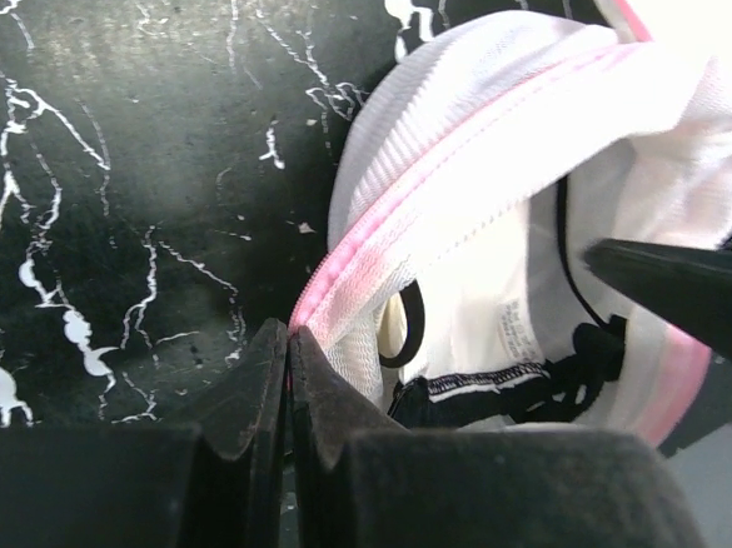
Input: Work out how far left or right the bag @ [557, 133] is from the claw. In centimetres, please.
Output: right by 6.7 centimetres
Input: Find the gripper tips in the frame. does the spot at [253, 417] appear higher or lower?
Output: lower
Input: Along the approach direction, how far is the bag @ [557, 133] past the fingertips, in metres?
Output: 0.029 metres
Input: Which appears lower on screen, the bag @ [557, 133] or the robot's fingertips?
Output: the robot's fingertips
